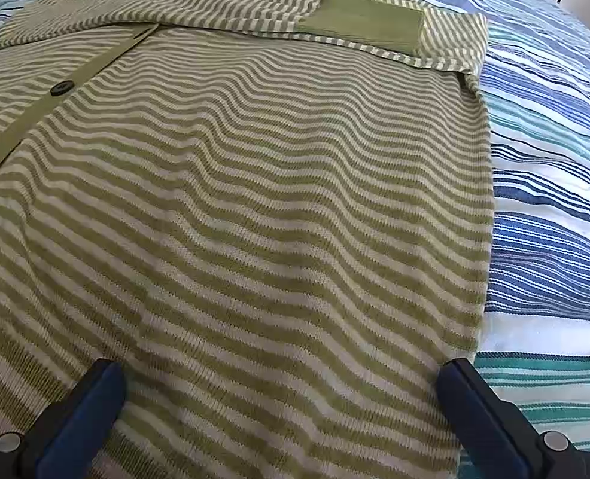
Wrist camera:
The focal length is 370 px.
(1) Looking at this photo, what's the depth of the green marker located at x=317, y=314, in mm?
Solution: I don't see the green marker anywhere in the frame.
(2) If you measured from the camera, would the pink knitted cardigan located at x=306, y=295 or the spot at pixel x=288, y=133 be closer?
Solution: There isn't a pink knitted cardigan in this view.
(3) Give the 3D distance separating the spot at pixel x=329, y=368 and the spot at pixel x=12, y=60. (Unit: mm)
Solution: ~327 mm
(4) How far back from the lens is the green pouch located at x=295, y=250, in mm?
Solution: I can't answer that: there isn't a green pouch in the photo.
